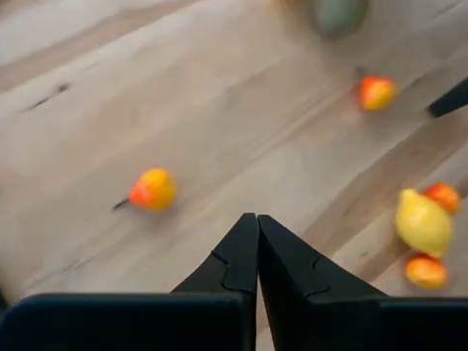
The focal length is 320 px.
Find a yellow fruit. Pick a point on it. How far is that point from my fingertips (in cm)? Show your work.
Where the fingertips would meet: pixel (254, 233), depth ≈ 11.0 cm
Yellow fruit: pixel (421, 217), depth ≈ 27.4 cm
Forward = object depth - fingertip depth = 27.4 - 11.0 = 16.4 cm
Right of the fingertips ≈ 16.2 cm
Down from the fingertips ≈ 1.6 cm
Total distance = √(forward² + right² + down²) = √(16.4² + 16.2² + 1.6²) = 23.1 cm
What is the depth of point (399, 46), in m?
0.339
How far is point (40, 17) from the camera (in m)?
0.263
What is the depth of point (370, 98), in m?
0.299
